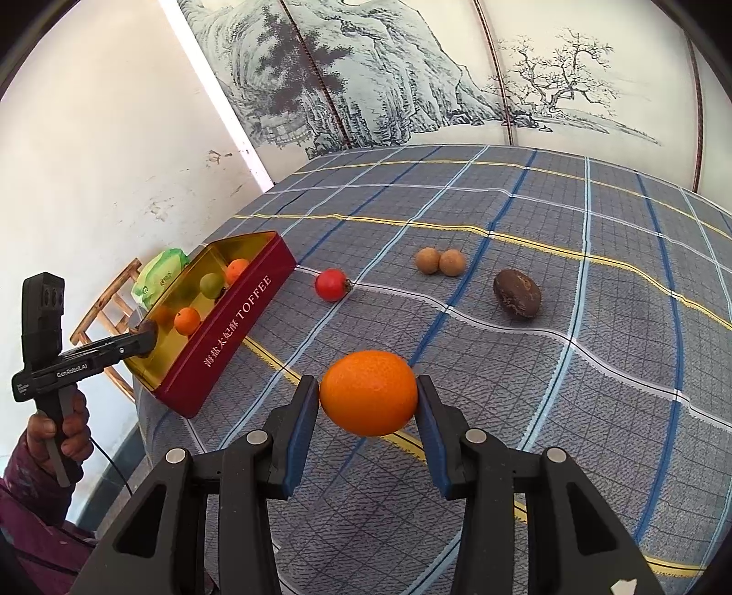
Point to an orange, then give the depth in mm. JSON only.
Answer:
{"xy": [368, 392], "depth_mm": 100}

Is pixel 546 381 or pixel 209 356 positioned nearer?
pixel 546 381

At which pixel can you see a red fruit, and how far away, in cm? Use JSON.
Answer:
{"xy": [331, 283], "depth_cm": 26.2}

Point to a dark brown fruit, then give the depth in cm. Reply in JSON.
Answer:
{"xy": [517, 293], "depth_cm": 18.0}

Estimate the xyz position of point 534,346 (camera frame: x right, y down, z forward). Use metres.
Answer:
(0.113, 0.023, 0.162)

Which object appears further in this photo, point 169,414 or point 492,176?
point 492,176

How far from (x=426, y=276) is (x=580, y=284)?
14.6 centimetres

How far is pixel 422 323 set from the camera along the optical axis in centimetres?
22.2

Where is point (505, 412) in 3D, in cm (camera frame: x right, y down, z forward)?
(8.3, 5.9, 14.3)

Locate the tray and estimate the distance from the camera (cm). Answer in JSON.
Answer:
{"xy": [238, 329], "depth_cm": 27.9}

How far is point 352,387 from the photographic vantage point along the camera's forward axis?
0.102 metres

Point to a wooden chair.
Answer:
(107, 315)

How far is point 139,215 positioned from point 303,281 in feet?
3.284

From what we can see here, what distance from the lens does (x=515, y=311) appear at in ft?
0.595

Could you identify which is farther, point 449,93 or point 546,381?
point 449,93

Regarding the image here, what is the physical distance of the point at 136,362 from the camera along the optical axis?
11.84 inches

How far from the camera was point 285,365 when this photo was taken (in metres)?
0.241

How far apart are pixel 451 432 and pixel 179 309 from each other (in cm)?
43.0

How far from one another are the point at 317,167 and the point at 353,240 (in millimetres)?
469

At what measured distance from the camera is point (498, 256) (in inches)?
9.69

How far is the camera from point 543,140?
1.526 ft

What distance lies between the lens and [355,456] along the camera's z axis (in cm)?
15.8
